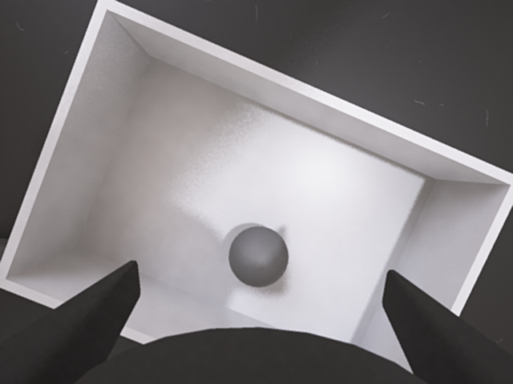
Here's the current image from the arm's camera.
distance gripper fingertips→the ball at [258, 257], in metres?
The gap is 0.07 metres.
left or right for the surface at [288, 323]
From what I can see, right.
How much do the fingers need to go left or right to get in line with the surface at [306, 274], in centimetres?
About 3 centimetres right, I think.
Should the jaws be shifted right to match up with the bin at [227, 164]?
No
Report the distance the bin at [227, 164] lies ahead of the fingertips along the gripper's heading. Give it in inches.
5 inches.
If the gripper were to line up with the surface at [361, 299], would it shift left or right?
Right, judging by the image.
